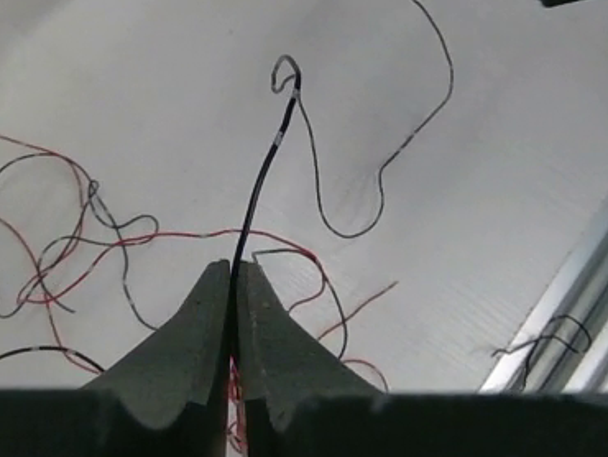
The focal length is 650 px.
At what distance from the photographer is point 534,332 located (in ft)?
1.364

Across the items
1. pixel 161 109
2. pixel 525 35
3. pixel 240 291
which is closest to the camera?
pixel 240 291

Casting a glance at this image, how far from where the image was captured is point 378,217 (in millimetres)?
414

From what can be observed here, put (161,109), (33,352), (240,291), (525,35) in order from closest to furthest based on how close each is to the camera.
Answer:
1. (240,291)
2. (33,352)
3. (161,109)
4. (525,35)

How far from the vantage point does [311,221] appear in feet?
1.344

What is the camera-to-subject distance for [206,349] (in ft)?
0.304

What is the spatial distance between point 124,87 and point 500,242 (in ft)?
0.855

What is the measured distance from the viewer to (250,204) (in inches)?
15.83

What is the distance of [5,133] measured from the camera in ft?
1.306

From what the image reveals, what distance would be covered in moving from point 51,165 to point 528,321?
315mm

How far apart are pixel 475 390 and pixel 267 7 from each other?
0.283 m

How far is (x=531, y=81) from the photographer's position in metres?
0.437

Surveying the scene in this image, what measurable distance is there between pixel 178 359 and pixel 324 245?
321 millimetres

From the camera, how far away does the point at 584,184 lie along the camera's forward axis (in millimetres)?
431

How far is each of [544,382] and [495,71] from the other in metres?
0.200

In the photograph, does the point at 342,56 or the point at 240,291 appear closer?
the point at 240,291

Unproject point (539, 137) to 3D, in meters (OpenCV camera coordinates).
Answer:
(0.152, -0.060, 0.433)

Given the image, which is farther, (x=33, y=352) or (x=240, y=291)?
(x=33, y=352)

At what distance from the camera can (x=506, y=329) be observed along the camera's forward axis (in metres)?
0.413

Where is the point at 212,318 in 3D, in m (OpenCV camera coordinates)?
(-0.015, 0.015, 0.106)

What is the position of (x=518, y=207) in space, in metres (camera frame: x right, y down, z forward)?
(0.135, -0.013, 0.425)

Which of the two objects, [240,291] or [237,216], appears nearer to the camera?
[240,291]

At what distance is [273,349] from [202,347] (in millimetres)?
10
